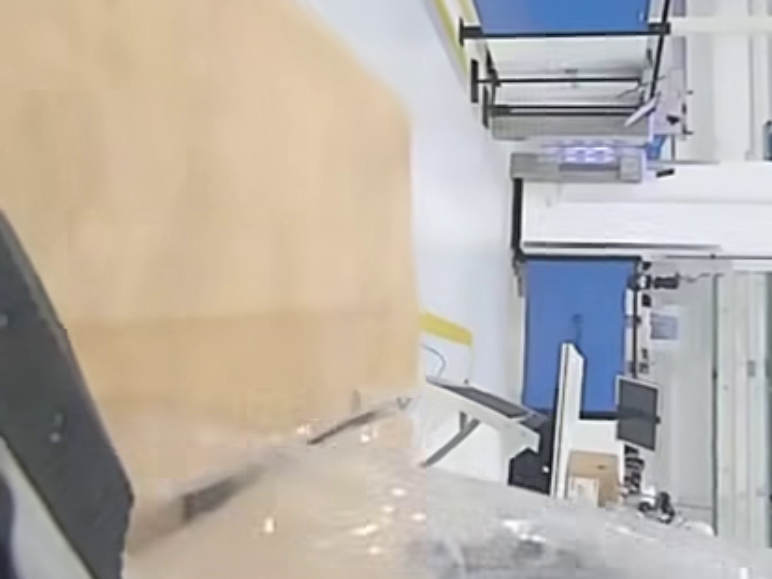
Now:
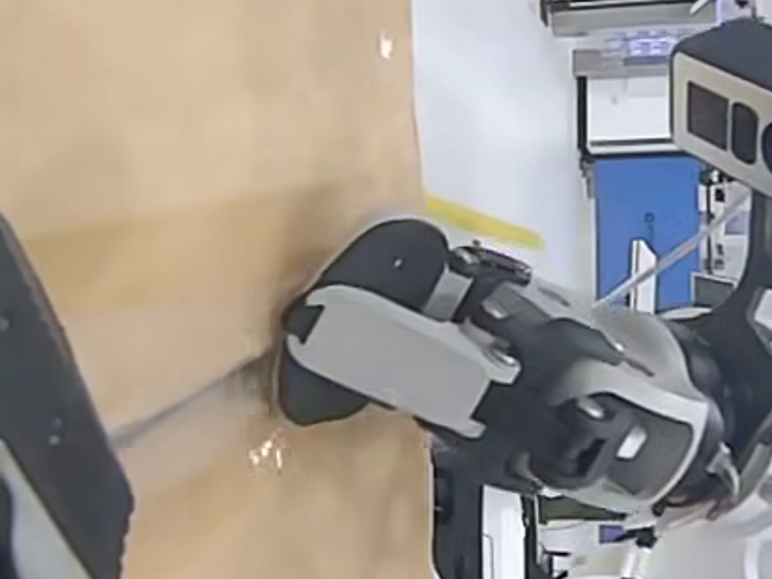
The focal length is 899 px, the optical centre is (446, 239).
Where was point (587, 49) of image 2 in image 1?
[525, 153]
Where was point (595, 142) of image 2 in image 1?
[528, 243]
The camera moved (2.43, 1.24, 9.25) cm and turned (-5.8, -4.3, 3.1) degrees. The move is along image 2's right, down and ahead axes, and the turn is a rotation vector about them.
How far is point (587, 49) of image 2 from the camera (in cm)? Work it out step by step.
In image 1: (525, 153)
Lens distortion: small
Without the rotation = (525, 153) rotated by (5.8, 4.3, -3.1) degrees = (588, 53)
Parallax in y = 53 - 49 = 4 px, too small to triangulate
Depth ≈ 619.0 cm
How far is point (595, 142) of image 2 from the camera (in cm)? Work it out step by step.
In image 1: (528, 243)
Lens distortion: small
Without the rotation = (528, 243) rotated by (5.8, 4.3, -3.1) degrees = (595, 145)
Parallax in y = 145 - 142 = 3 px, too small to triangulate
Depth ≈ 660.6 cm
